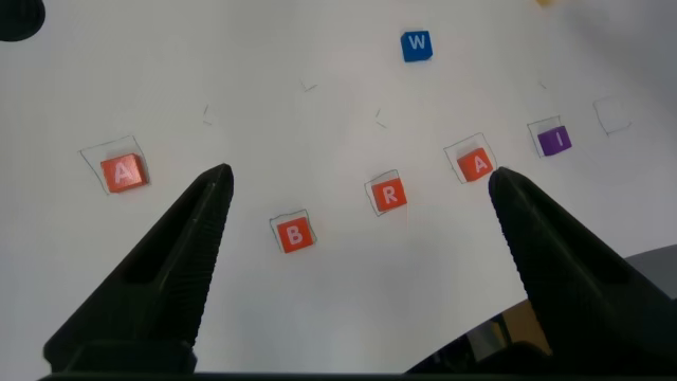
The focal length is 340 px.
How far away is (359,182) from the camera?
376mm

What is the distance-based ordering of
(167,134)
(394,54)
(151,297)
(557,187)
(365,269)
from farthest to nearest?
1. (557,187)
2. (394,54)
3. (365,269)
4. (167,134)
5. (151,297)

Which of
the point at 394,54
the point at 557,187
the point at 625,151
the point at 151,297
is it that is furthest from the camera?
the point at 625,151

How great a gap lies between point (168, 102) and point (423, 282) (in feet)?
1.088

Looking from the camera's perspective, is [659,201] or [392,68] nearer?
[392,68]

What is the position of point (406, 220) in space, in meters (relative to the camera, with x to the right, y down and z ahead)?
(0.084, 0.035, 0.385)

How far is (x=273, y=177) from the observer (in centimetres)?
35.7

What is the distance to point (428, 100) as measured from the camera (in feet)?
1.316

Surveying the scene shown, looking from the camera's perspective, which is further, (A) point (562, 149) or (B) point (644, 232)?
(B) point (644, 232)

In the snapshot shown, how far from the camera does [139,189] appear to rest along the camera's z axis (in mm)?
329

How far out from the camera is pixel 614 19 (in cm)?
47.0

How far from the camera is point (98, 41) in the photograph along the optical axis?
1.085 ft

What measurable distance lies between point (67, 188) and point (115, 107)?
0.292 feet

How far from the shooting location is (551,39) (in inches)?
17.53

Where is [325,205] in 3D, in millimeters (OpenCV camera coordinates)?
(-7, 17, 366)

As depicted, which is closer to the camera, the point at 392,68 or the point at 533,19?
the point at 392,68

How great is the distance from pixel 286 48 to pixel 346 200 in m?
0.178

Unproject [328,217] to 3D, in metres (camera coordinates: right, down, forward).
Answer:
(-0.004, 0.030, 0.366)

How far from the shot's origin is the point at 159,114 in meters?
0.338

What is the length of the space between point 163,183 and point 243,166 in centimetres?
7.9

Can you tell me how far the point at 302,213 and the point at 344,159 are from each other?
75 mm

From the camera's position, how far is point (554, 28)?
448 millimetres

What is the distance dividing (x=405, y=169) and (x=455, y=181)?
64mm
